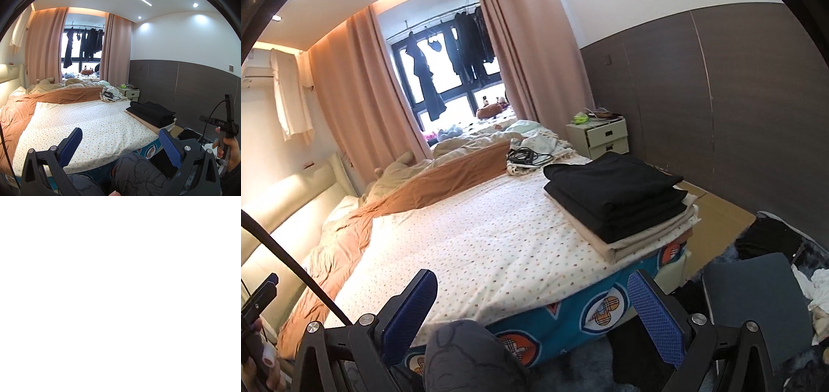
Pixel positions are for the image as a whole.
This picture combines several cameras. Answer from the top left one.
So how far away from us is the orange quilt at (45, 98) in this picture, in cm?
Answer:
83.8
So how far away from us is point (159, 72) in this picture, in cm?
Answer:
161.4
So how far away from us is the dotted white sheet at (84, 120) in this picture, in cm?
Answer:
66.7
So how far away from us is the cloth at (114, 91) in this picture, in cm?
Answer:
136.2
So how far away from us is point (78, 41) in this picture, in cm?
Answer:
188.7
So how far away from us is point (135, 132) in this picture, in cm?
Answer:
58.3
